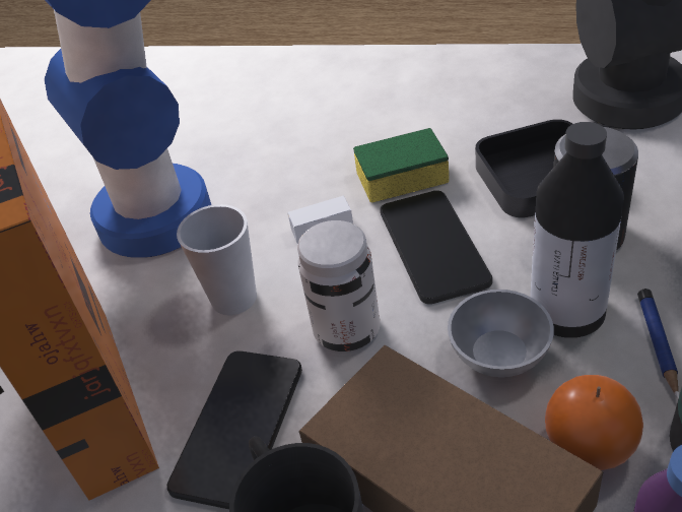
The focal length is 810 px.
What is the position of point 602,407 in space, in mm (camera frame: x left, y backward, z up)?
(-191, -585, -111)

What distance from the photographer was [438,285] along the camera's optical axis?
0.771 m

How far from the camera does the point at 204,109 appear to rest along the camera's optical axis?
41.79 inches

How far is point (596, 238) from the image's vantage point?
0.634 meters

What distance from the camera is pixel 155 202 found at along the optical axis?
84.9cm

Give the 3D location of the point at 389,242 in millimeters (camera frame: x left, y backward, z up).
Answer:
(-50, -836, 14)

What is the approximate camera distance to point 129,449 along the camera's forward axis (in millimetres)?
642

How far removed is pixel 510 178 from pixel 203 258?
0.358 metres

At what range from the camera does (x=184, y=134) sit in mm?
1024

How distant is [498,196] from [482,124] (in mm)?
148

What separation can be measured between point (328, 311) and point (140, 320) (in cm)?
21.4

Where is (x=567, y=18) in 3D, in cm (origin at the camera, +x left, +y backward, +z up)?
(-75.4, -266.6, 78.8)

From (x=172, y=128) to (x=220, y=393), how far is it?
0.871 ft

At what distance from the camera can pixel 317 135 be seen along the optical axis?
988 millimetres

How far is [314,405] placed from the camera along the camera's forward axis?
2.293 ft

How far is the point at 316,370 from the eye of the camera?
727mm
